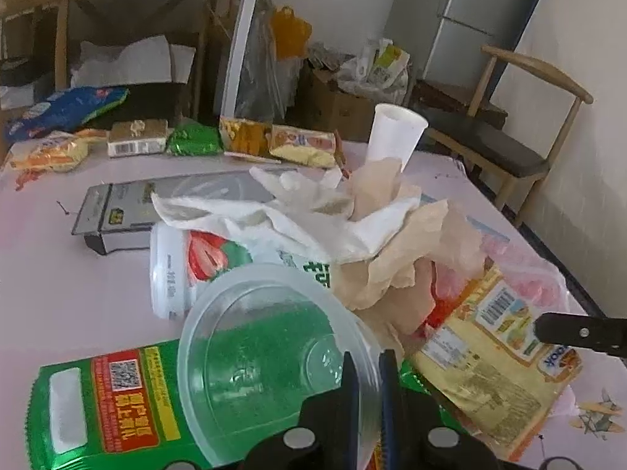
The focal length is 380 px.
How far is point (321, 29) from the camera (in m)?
1.852
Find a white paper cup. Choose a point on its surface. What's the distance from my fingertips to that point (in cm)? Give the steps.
Where the fingertips would meet: at (362, 373), depth ≈ 13.1 cm
White paper cup: at (398, 126), depth ≈ 44.2 cm
Ahead = object depth - fingertip depth = 44.2 - 13.1 = 31.1 cm
Right of the fingertips ≈ 4.4 cm
Down from the fingertips ≈ -21.5 cm
Total distance = √(ahead² + right² + down²) = √(31.1² + 4.4² + (-21.5)²) = 38.1 cm
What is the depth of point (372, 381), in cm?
10.9
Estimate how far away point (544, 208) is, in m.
1.497
